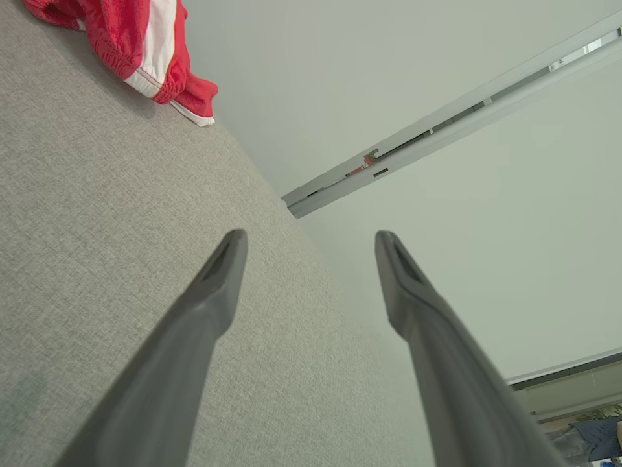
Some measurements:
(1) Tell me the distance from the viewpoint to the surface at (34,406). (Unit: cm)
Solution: About 13.4 centimeters
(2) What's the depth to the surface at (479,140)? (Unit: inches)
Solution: About 26.9 inches
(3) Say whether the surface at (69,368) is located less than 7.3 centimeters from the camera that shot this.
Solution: No
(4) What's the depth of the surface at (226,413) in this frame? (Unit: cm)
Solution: About 21.9 centimeters
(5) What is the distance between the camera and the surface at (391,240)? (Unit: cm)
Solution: About 9.8 centimeters
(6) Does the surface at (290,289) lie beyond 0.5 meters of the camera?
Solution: No
